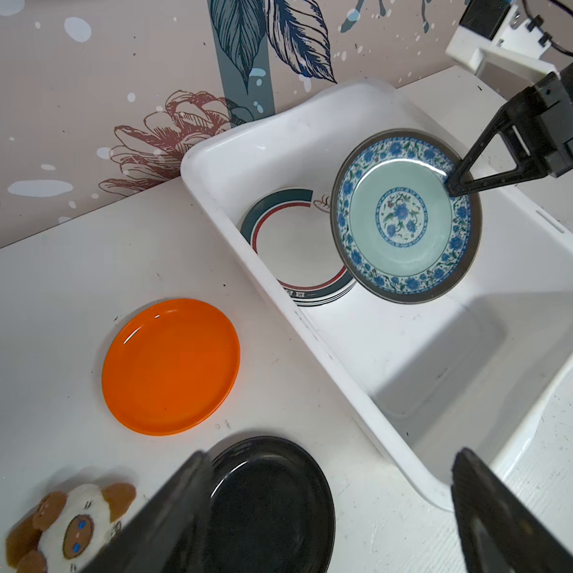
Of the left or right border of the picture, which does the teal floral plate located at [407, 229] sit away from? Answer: left
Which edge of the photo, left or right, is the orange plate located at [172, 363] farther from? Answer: right
